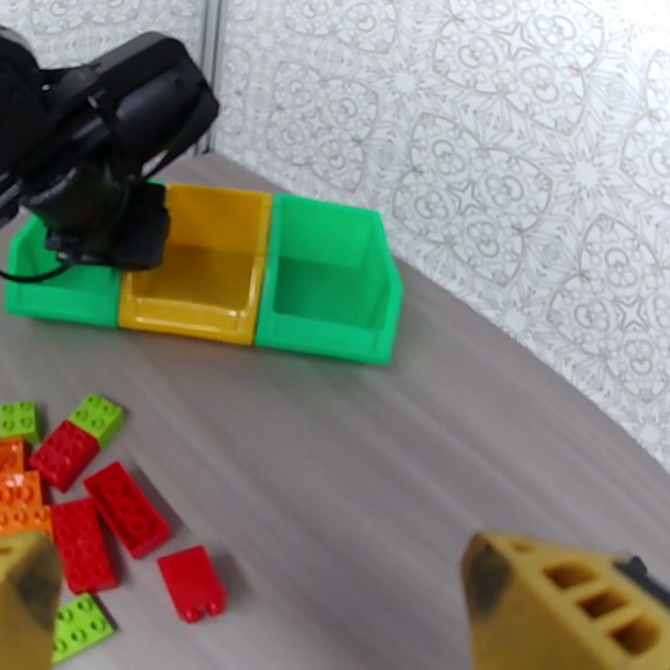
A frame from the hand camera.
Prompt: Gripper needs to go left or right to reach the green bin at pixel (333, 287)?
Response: For the green bin at pixel (333, 287), it's right.

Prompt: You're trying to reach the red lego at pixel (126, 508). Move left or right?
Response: Left, I think.

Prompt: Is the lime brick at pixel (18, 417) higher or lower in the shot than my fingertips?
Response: In the shot, the lime brick at pixel (18, 417) appears higher than the fingertips.

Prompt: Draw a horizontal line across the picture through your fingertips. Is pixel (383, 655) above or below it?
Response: In the picture, pixel (383, 655) is below the fingertips.

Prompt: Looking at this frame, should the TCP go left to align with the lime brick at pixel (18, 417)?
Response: Yep

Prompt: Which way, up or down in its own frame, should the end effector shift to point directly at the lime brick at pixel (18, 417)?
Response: Go down.

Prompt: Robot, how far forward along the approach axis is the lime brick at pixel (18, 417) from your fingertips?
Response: About 7.8 in along the axis.

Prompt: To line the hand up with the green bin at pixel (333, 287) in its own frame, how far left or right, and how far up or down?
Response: The gripper should go 2.7 in right and 3.7 in down.

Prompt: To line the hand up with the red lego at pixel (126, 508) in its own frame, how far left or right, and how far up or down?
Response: The sideways and vertical offset from the gripper's axis to the red lego at pixel (126, 508) is 3.9 in left and 6.0 in down.

